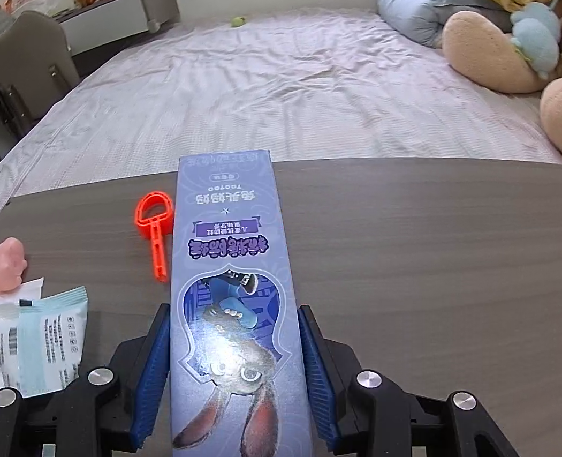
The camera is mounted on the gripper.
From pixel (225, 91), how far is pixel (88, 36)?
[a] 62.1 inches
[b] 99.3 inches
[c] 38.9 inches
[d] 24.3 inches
[c] 38.9 inches
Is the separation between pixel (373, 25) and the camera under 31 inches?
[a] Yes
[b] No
[b] No
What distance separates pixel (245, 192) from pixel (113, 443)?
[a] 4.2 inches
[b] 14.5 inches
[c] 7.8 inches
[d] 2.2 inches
[a] 4.2 inches
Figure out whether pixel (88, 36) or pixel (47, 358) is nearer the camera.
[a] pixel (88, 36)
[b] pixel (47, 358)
[b] pixel (47, 358)
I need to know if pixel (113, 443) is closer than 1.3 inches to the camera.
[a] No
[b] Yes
[a] No
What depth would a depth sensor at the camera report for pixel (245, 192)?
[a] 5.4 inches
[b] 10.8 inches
[a] 5.4 inches
